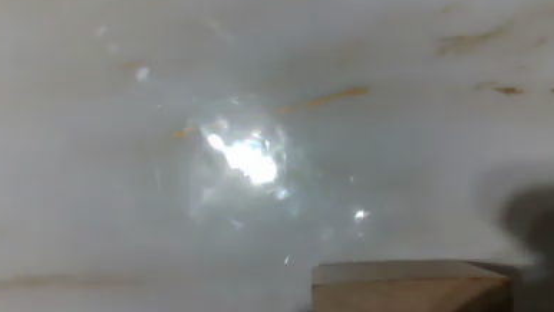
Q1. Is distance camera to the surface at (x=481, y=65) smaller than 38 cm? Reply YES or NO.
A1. YES

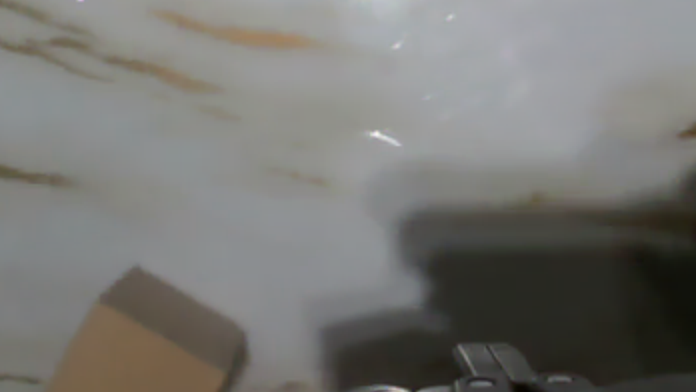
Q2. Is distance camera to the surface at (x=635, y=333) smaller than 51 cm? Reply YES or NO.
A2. YES

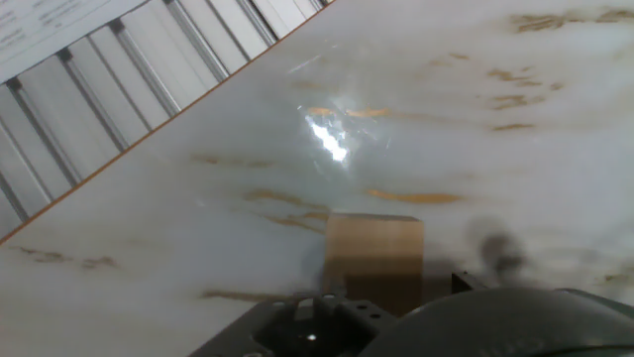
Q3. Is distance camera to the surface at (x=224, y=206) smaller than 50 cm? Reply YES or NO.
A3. YES

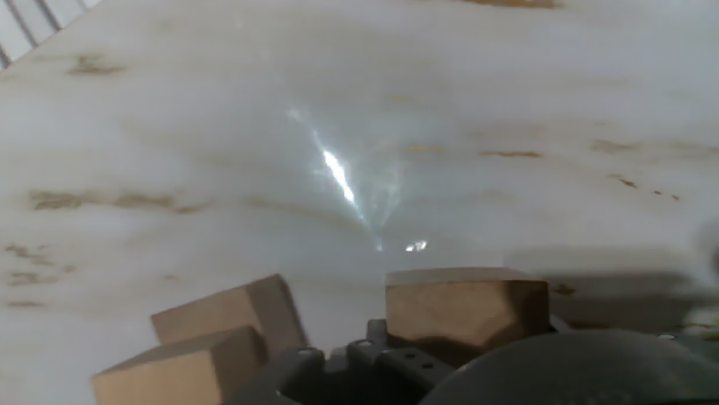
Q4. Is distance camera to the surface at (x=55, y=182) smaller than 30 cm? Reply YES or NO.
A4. NO

